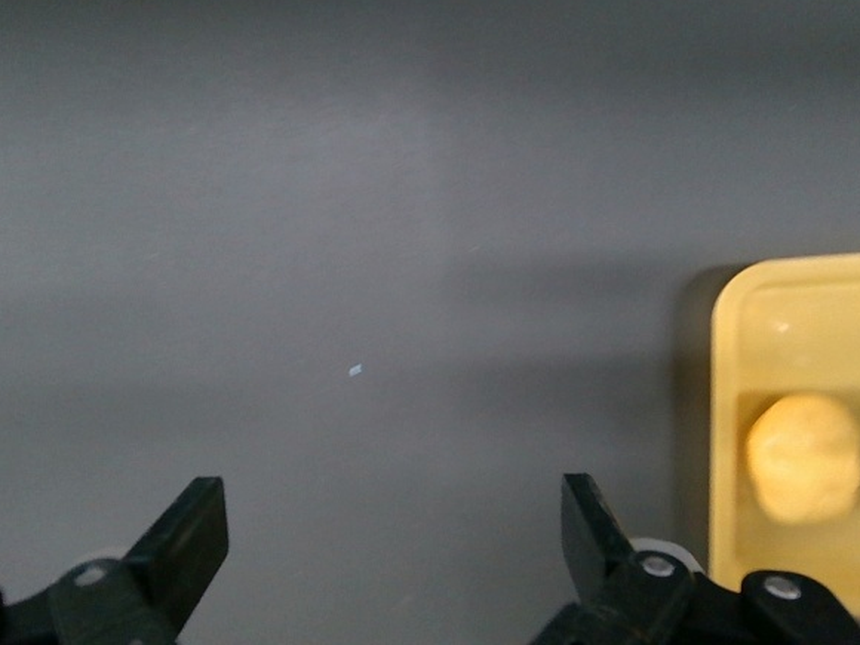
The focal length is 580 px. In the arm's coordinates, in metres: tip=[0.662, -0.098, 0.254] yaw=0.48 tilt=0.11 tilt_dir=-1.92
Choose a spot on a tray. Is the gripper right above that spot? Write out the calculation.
Tray: pixel (842, 319)
Going straight down, the gripper lands at: (445, 329)
Error right in the image: about 0.262 m
Error up in the image: about 0.007 m
Image right, in the arm's axes = (cos(yaw), sin(yaw)) = (cos(0.48), sin(0.48)) = (0.887, 0.462)
Image up, in the arm's axes = (-sin(yaw), cos(yaw)) = (-0.462, 0.887)
Move = error right * image right + error up * image up = 0.262 * (0.887, 0.462) + 0.007 * (-0.462, 0.887) = (0.229, 0.127) m
Target = tip + move = (0.662, -0.098) + (0.229, 0.127) = (0.891, 0.029) m
Distance to move = sqrt(0.229^2 + 0.127^2) = 0.262 m
Lined up (within 0.02 m)? 0.262 >= 0.02, so no
